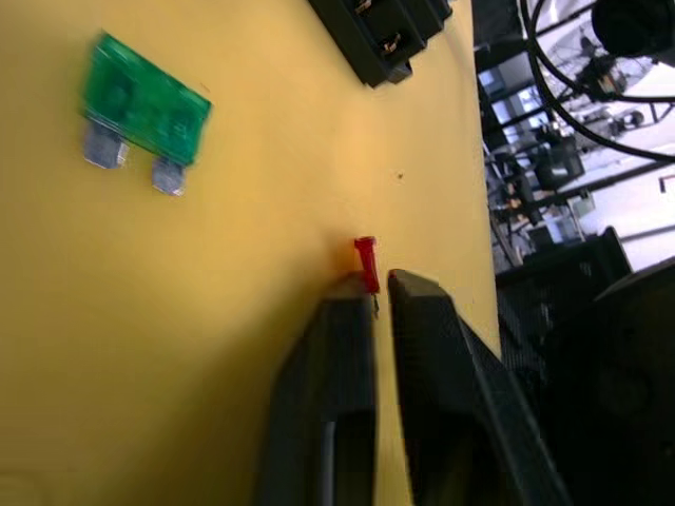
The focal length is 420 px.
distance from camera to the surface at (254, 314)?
7.5 cm.
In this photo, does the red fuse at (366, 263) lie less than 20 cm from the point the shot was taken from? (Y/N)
Y.
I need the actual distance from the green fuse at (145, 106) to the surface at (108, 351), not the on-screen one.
4.0 cm.
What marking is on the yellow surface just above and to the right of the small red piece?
a small dark speck
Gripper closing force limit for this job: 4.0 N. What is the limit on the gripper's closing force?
The gripper's closing force limit is 4.0 N.
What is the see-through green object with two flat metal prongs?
a blade fuse
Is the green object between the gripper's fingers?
no
